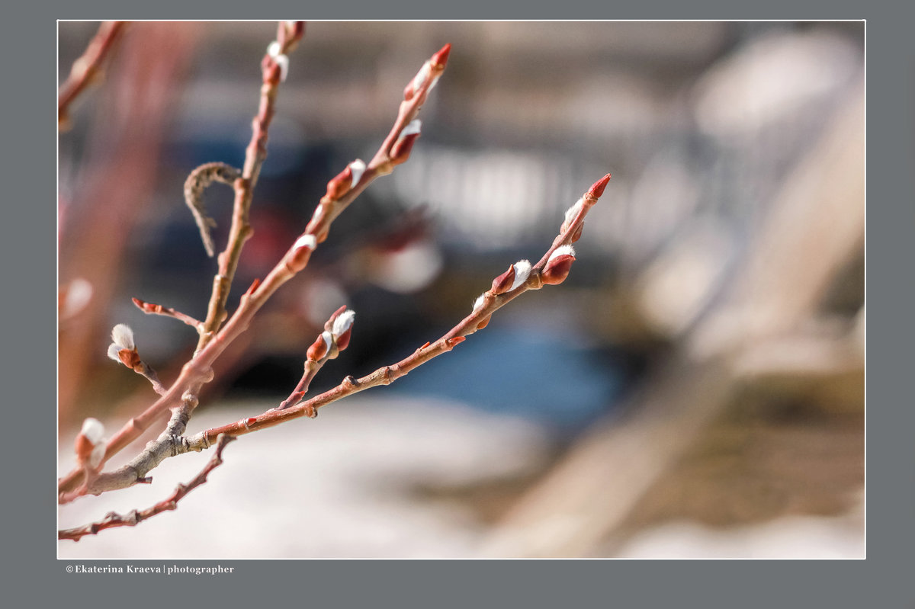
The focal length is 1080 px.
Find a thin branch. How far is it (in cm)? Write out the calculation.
Location: (383, 375)
Edge pixels: (91, 489), (608, 178)
Span in the image = √((608 − 91)² + (489 − 178)²) = 603 px
True span ≈ 16.0 cm
Depth = focal length × true span / span in the image = 1080 × 16.0 / 603 = 28.7 cm
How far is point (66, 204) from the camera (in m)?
0.433
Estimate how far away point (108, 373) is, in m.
0.432
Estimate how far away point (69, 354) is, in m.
0.436
